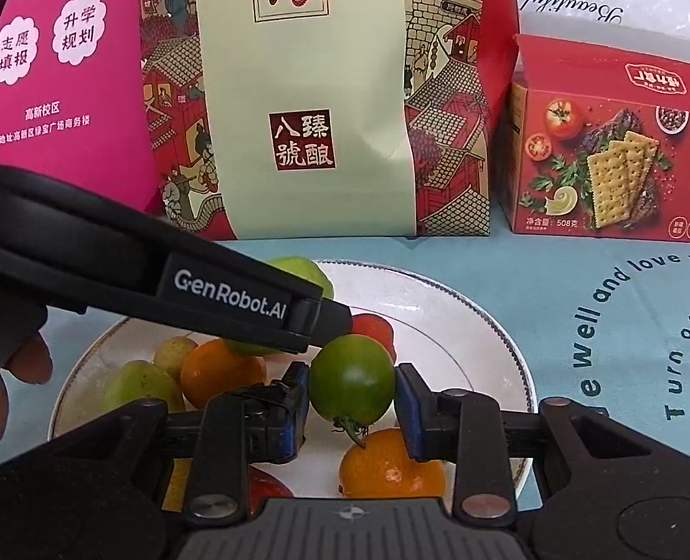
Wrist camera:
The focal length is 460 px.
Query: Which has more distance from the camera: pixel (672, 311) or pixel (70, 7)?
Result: Pixel (70, 7).
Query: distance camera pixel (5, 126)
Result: ~35.2 centimetres.
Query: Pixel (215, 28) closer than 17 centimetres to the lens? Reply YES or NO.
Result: NO.
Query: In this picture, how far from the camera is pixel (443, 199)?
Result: ~31.2 centimetres.
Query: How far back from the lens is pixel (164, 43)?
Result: ~28.1 centimetres.
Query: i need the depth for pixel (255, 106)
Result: ~28.8 centimetres.
